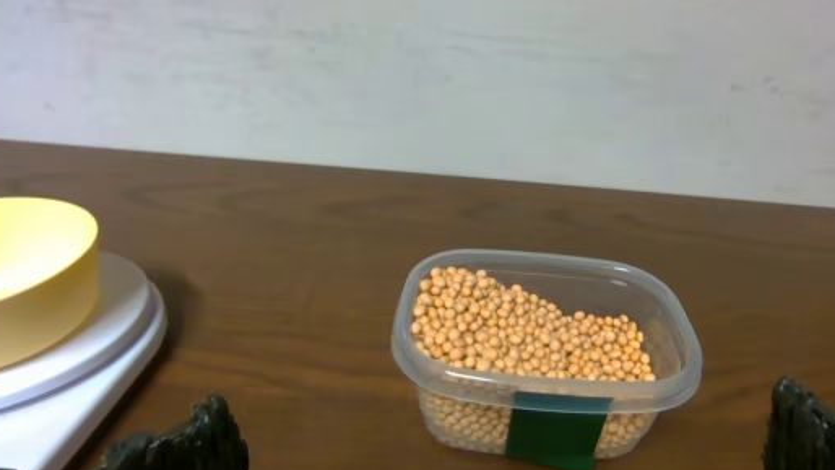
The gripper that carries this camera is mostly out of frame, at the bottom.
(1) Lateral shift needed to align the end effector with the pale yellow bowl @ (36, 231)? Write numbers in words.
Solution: Left: twenty-seven centimetres
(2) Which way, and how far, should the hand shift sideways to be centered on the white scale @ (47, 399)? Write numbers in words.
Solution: Left: twenty-three centimetres
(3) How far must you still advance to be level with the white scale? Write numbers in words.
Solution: Fourteen centimetres
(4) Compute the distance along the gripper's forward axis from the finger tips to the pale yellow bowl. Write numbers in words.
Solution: Twenty-one centimetres
